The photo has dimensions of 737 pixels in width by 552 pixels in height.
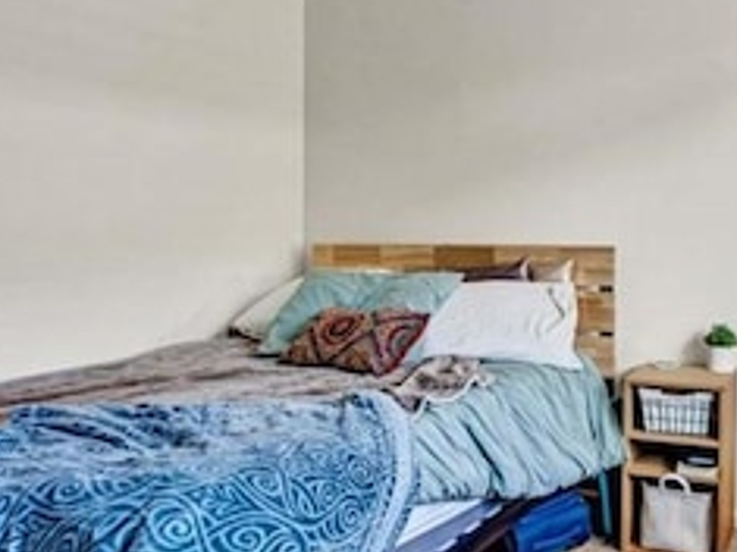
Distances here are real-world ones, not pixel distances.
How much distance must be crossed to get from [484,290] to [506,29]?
1.13 metres

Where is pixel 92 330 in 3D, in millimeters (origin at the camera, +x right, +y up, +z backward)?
(-897, -175, -3270)

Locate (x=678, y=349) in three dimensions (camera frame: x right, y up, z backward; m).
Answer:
(1.22, -0.29, -3.08)

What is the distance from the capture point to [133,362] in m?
3.26

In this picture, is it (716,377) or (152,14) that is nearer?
(716,377)

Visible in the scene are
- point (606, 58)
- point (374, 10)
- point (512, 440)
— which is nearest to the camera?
point (512, 440)

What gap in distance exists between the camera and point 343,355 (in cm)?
297

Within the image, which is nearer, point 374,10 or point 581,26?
point 581,26

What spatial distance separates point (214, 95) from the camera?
3.67 m

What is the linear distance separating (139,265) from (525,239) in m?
1.47

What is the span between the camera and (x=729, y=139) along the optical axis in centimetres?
292

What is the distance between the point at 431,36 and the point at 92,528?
263 cm

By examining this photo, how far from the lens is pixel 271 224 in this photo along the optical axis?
3967 mm

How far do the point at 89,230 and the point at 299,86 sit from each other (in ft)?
4.12

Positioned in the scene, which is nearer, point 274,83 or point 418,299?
point 418,299

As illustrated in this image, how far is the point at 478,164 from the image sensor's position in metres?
3.55

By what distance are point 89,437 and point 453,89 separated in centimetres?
214

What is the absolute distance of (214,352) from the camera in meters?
3.38

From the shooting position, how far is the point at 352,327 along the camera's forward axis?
9.97ft

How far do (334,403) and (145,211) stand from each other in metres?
1.43

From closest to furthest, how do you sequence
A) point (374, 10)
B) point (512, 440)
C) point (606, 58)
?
point (512, 440) → point (606, 58) → point (374, 10)

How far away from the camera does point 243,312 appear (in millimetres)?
3822

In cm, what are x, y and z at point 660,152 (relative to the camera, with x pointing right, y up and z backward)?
(115, 49, -308)
